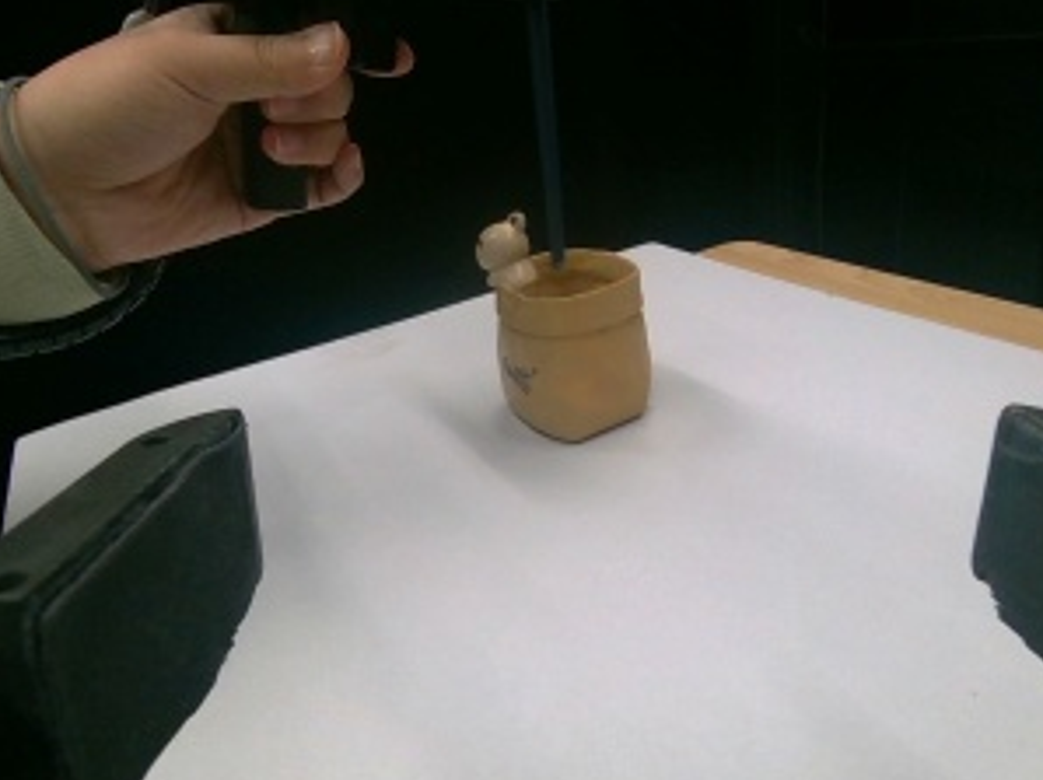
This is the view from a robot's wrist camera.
How wide does the hand have to open to take the tan cup?
Approximately 73 mm.

